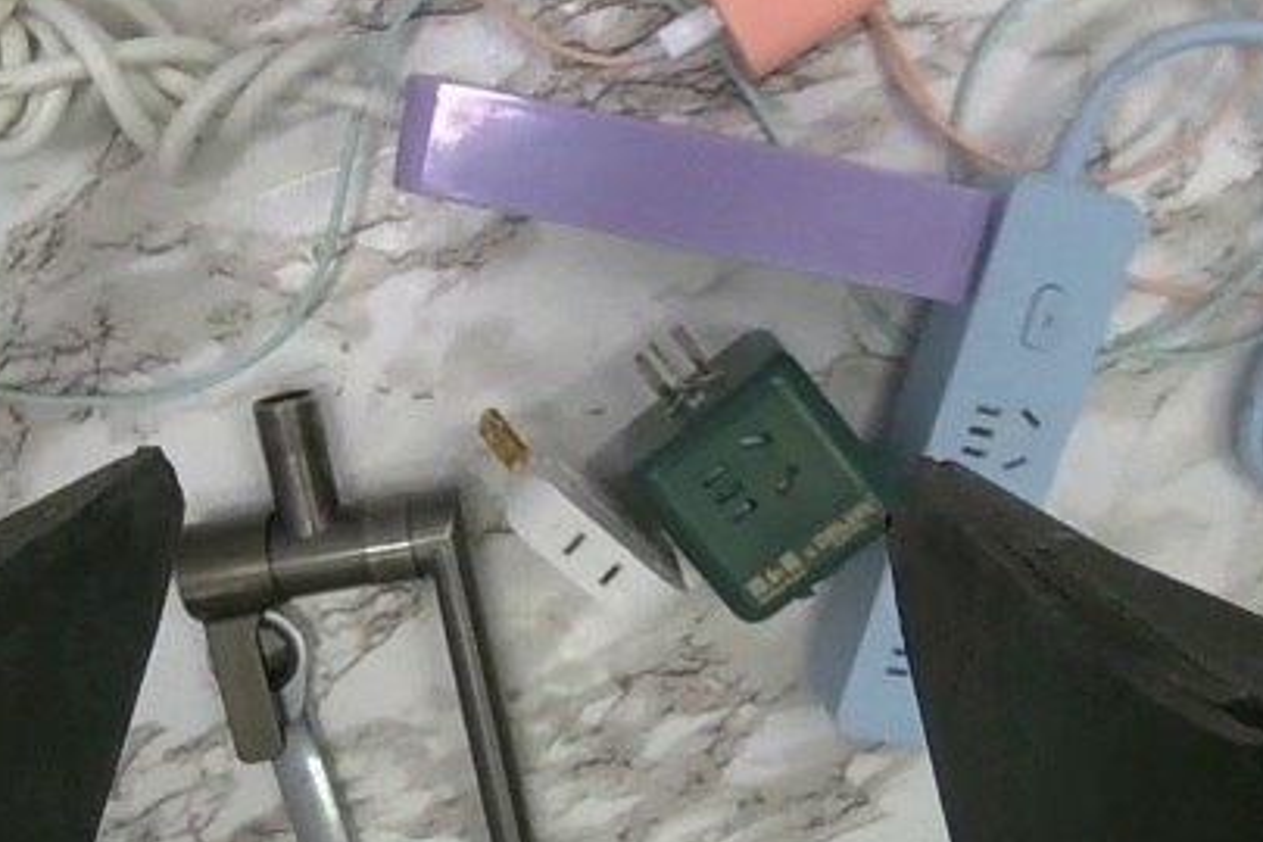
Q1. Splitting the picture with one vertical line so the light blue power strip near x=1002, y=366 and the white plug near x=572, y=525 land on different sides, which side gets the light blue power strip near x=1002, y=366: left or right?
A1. Right.

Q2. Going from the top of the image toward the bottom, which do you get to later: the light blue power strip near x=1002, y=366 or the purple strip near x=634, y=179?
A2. The light blue power strip.

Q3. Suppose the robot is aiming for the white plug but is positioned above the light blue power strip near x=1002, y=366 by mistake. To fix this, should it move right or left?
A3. Left.

